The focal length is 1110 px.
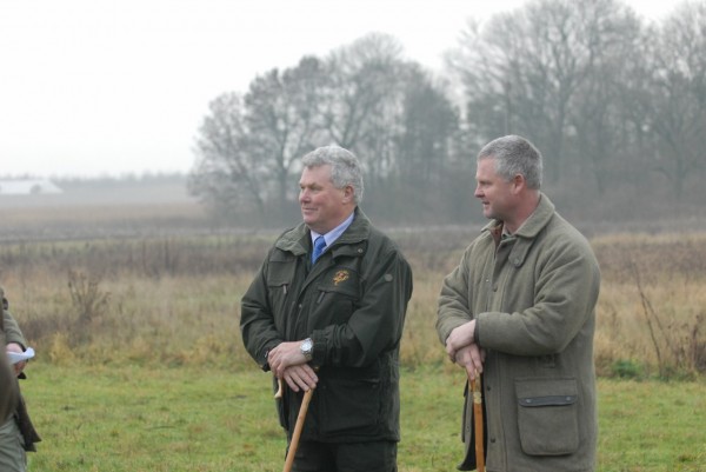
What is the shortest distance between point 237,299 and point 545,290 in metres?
13.8

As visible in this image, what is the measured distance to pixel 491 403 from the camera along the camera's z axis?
4.66 m

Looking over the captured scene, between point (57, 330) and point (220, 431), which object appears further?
point (57, 330)

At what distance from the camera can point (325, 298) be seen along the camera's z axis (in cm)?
498

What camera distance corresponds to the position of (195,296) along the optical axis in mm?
18844

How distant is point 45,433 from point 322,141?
2073 inches

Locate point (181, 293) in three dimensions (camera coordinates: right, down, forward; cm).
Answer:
(-294, 99, 1902)

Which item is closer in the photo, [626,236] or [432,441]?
[432,441]

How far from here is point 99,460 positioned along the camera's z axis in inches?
322

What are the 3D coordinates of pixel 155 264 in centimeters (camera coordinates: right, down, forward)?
(-413, 59, 2327)

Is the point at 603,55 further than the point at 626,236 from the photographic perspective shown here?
Yes

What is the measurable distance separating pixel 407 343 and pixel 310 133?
4829cm

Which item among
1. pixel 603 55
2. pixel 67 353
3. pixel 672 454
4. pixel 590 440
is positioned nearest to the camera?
pixel 590 440

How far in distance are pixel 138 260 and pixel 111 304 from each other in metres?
7.24

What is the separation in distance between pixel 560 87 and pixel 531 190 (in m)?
55.2

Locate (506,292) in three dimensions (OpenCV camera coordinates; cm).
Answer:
(65, 24, 471)

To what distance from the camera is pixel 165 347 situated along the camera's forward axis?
1380 cm

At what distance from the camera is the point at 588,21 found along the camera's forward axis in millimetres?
58062

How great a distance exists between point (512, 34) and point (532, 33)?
105 centimetres

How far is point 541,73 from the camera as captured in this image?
58.3 meters

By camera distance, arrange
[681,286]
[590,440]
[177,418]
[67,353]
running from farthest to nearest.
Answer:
[681,286], [67,353], [177,418], [590,440]

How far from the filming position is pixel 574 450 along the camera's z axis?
4.49 meters

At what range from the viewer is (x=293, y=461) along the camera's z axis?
5160mm
